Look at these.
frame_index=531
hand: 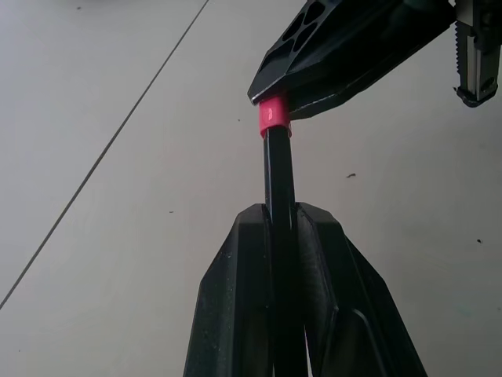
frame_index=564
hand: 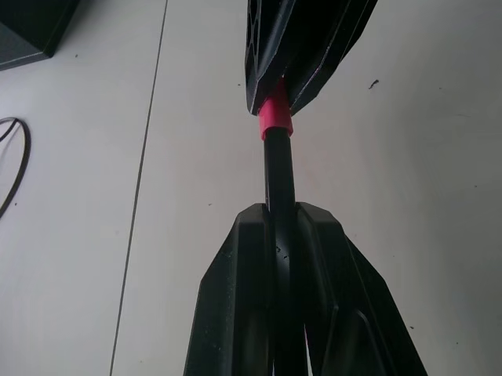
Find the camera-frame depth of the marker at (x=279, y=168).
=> 9.5 centimeters
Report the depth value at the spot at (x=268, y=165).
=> 9.7 centimeters
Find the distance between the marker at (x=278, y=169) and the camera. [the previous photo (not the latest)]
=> 9.7 centimeters
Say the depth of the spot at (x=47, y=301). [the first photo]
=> 14.5 centimeters
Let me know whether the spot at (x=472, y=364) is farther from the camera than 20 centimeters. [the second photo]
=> nope
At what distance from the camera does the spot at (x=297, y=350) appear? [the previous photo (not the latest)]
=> 7.2 centimeters
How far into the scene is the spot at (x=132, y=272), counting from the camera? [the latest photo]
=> 18.3 centimeters
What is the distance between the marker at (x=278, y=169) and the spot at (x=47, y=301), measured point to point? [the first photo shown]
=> 12.9 centimeters
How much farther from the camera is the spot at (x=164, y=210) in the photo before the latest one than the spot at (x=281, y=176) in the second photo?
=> 7.9 centimeters
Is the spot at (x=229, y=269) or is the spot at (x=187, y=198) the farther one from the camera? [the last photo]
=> the spot at (x=187, y=198)
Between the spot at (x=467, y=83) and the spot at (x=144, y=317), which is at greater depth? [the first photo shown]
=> the spot at (x=144, y=317)
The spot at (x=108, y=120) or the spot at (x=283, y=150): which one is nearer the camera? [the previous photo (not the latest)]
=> the spot at (x=283, y=150)
